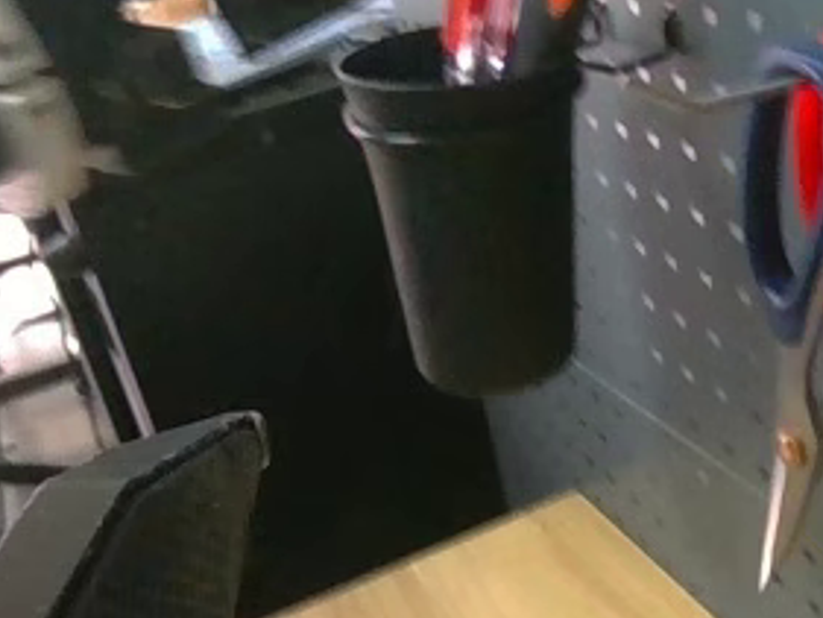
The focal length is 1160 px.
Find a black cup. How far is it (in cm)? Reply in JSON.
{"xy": [470, 159], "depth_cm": 35.2}
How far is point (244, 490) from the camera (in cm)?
10.2
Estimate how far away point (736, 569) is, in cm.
47.7
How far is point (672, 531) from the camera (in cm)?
53.1
